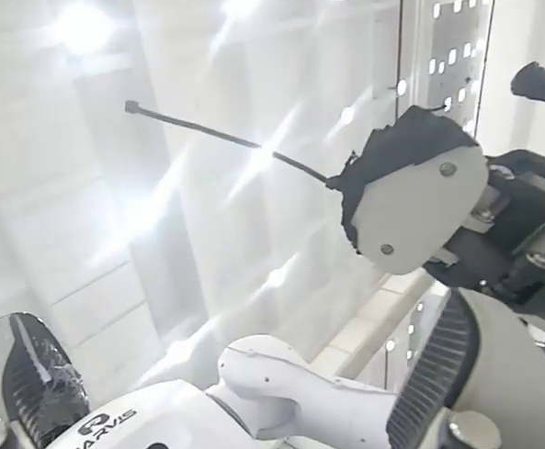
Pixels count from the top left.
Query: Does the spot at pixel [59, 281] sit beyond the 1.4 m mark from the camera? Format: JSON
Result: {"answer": true}
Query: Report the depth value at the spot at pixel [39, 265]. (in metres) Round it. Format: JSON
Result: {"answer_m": 2.6}
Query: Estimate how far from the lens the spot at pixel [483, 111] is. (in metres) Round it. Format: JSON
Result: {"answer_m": 6.9}
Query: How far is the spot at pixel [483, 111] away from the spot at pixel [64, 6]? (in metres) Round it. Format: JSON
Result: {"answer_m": 6.1}
